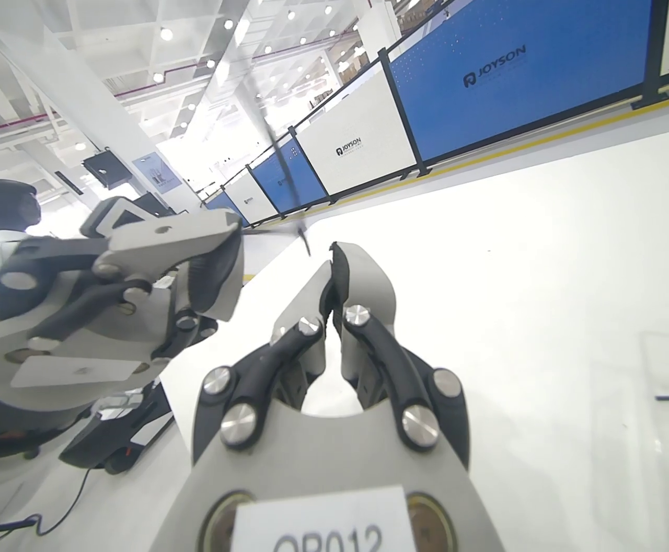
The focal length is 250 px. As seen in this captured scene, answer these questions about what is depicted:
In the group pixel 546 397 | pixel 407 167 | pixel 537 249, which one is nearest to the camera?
pixel 546 397

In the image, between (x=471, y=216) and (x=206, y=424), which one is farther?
(x=471, y=216)

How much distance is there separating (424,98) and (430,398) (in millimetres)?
2485

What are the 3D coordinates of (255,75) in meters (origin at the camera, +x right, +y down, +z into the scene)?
(-1.893, -4.249, 5.299)

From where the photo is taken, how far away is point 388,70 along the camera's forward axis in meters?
1.984

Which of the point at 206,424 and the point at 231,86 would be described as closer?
the point at 206,424

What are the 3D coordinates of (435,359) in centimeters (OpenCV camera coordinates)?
(9.2, 9.1, 22.1)

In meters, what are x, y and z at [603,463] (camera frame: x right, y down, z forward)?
(0.144, 0.110, 0.126)

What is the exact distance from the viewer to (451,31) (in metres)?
1.639

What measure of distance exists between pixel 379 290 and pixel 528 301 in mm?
203

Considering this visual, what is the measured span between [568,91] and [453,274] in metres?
2.198

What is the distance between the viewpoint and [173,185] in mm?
3784

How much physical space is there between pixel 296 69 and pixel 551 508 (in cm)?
718.7

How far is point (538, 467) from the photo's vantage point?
0.137 m

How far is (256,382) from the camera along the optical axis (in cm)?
6.8

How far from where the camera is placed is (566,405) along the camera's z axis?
0.500 ft

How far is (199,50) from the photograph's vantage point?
449.6 cm

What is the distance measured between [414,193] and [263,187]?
2.588 metres

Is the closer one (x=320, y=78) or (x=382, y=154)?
(x=382, y=154)

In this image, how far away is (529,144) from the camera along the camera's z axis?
5.677 ft

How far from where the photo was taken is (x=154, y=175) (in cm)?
361.1

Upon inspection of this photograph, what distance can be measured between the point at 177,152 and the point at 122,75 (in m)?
1.363

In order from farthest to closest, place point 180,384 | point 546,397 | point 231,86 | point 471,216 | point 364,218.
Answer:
1. point 231,86
2. point 364,218
3. point 180,384
4. point 471,216
5. point 546,397
